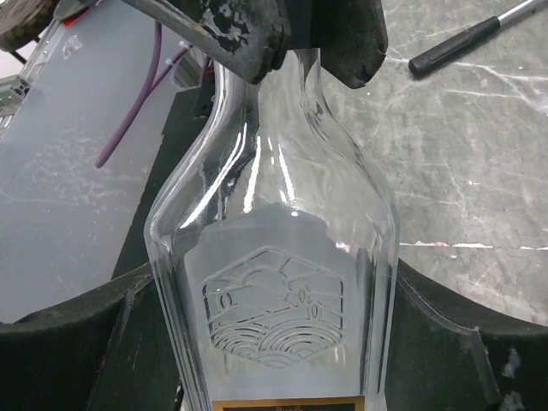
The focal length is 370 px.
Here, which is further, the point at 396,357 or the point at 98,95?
the point at 98,95

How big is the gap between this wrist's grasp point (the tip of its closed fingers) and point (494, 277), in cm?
16.6

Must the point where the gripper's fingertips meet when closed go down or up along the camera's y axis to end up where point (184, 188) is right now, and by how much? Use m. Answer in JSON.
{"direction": "up", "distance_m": 0.022}

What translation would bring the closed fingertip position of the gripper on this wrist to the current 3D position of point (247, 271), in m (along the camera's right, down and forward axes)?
(-0.010, -0.002, -0.058)

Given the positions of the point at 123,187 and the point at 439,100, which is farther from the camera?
the point at 123,187

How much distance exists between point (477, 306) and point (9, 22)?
1.73 meters

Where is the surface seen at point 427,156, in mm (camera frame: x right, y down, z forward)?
(124, -40, 291)

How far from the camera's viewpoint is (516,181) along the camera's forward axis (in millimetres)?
252

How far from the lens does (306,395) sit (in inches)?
4.25

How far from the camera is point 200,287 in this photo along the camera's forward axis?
0.10 meters

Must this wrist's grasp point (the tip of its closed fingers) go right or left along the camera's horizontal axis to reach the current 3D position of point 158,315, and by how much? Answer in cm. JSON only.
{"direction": "left", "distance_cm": 3.5}

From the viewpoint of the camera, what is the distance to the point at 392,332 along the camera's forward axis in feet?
0.32

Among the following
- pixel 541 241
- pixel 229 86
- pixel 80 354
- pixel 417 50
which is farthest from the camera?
pixel 417 50

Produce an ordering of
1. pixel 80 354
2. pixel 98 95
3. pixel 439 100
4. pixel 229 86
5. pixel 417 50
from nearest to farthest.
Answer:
pixel 80 354 < pixel 229 86 < pixel 439 100 < pixel 417 50 < pixel 98 95

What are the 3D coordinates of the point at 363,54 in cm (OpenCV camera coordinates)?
(2.3, -3.9, 9.5)

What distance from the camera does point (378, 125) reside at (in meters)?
0.33

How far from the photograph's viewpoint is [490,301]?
8.97 inches

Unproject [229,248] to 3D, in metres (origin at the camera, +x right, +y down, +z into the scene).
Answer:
(-0.010, 0.010, 0.090)

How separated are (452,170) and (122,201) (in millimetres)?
343

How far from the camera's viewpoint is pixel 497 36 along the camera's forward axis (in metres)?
0.31

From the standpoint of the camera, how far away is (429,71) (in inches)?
12.82

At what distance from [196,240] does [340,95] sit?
307 millimetres

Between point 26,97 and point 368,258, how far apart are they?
77.8cm

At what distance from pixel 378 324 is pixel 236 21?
83 mm

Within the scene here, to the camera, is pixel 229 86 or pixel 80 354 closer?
pixel 80 354

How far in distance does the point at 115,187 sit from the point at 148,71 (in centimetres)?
18.8

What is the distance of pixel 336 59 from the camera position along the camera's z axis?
9.9 centimetres
